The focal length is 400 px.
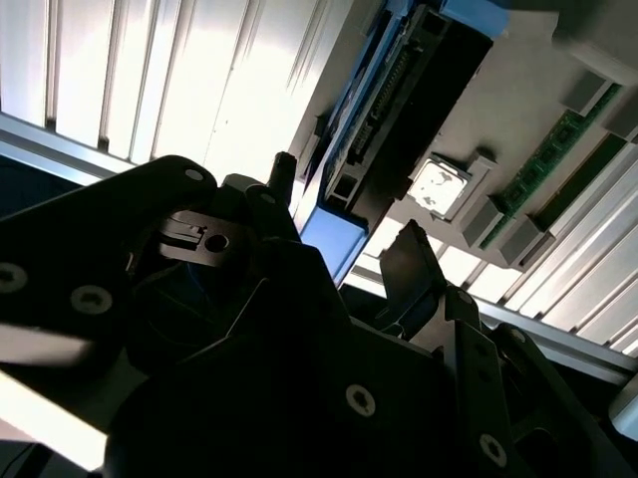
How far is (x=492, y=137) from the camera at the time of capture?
0.270 m

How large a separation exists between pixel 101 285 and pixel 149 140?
26.1cm

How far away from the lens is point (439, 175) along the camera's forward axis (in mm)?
279

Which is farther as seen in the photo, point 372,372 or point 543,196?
point 543,196

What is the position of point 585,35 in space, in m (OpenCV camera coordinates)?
(0.079, -0.060, 0.116)

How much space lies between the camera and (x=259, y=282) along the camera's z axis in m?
0.094

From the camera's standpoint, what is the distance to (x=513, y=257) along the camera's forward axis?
29.7 centimetres

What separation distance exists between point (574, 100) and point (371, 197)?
19.4 cm

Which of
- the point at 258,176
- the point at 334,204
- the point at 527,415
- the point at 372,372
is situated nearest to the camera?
the point at 372,372

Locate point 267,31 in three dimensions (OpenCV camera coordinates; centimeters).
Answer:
(-3.2, -13.2, 25.2)

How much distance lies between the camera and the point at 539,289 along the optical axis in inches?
13.59

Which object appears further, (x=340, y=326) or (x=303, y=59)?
(x=303, y=59)

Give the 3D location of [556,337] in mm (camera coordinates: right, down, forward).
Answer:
(229, 96, 374)

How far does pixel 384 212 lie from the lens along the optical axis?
0.139 meters

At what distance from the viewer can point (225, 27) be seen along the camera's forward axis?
0.252 meters

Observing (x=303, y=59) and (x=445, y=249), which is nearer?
(x=303, y=59)

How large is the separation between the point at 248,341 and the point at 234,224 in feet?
0.125

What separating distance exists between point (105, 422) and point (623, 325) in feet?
1.436

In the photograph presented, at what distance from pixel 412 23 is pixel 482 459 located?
0.112m

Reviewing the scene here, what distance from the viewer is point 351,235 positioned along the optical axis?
14.0 centimetres

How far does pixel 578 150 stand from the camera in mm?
272

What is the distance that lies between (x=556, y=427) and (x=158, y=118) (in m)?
0.292

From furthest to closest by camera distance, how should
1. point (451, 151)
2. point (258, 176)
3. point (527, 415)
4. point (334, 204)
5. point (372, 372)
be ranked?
point (258, 176), point (451, 151), point (334, 204), point (527, 415), point (372, 372)
